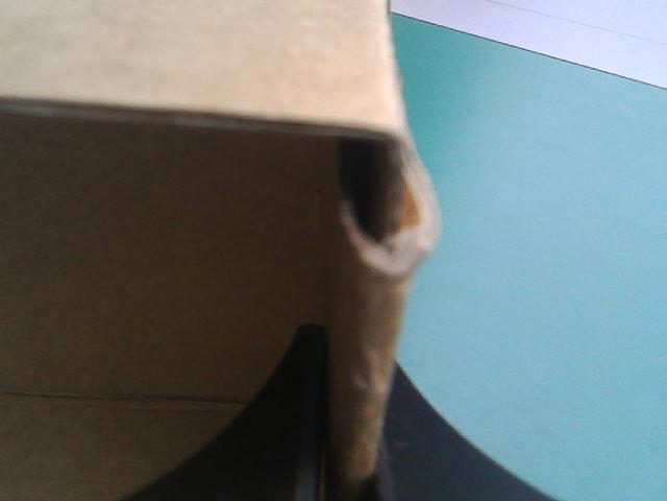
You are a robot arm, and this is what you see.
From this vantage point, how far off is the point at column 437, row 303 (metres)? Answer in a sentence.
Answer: By my estimate, the point at column 437, row 303 is 0.271 m from the camera.
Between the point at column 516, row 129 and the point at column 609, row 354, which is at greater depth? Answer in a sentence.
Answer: Of the point at column 516, row 129 and the point at column 609, row 354, the one sitting further away is the point at column 516, row 129.
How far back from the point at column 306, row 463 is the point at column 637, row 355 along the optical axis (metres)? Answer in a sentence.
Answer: The extra depth of the point at column 637, row 355 over the point at column 306, row 463 is 0.188 m.
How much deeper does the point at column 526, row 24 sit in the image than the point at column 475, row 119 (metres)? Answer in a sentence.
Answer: Relative to the camera, the point at column 526, row 24 is deeper than the point at column 475, row 119 by 0.091 m.
